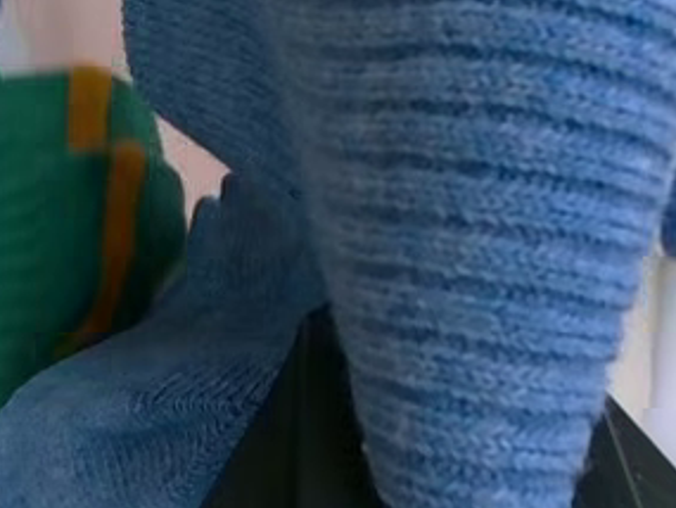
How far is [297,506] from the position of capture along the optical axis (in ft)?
0.202

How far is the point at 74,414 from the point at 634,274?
6.8cm

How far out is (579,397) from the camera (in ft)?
0.195

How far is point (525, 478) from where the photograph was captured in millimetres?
57

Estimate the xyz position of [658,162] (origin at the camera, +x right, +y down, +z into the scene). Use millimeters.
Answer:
(20, -6, 59)

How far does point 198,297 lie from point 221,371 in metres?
0.017

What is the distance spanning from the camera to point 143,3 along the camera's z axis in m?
0.098

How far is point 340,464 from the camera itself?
0.064m

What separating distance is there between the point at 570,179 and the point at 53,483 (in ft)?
0.228

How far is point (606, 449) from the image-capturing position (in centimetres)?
6.8

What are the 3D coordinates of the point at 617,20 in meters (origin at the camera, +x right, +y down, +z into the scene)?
(0.017, -0.014, 0.054)

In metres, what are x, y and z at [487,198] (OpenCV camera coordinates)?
(0.009, -0.003, 0.055)

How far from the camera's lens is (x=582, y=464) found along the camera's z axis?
0.201 ft

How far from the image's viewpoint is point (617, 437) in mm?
70

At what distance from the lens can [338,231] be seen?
64mm

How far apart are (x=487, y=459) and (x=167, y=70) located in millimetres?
61
